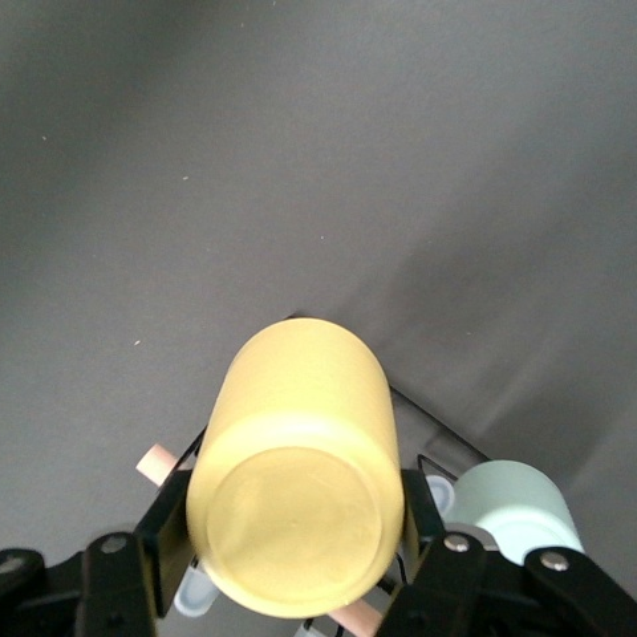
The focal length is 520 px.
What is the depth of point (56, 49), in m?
0.37
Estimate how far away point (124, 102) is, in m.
0.38
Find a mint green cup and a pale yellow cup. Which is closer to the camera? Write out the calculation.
Mint green cup: at (512, 506), depth ≈ 24.9 cm
Pale yellow cup: at (292, 473), depth ≈ 12.4 cm
Compare the depths: 12.4 < 24.9
Closer: pale yellow cup
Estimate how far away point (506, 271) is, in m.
0.38
